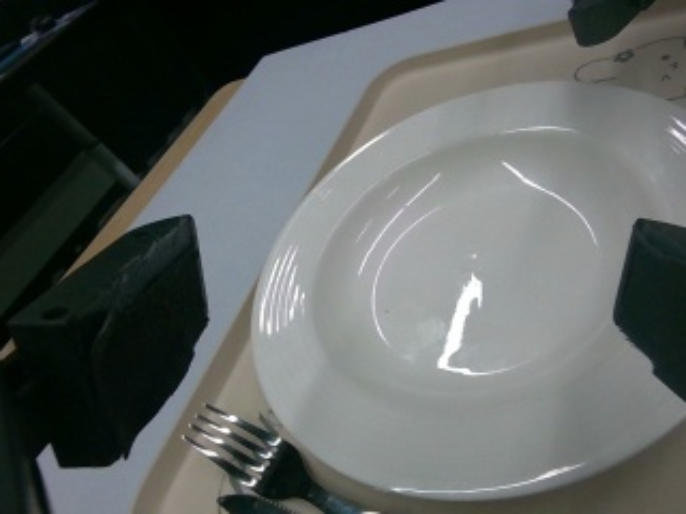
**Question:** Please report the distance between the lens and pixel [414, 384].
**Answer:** 7.9 inches

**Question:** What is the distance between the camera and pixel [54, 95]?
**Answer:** 65.2 inches

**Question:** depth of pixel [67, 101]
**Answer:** 66.5 inches

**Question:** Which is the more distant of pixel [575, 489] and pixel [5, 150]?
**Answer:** pixel [5, 150]

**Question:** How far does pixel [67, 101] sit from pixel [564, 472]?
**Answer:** 77.2 inches

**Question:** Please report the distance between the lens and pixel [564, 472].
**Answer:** 4.9 inches

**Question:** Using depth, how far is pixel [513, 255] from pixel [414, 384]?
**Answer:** 3.1 inches

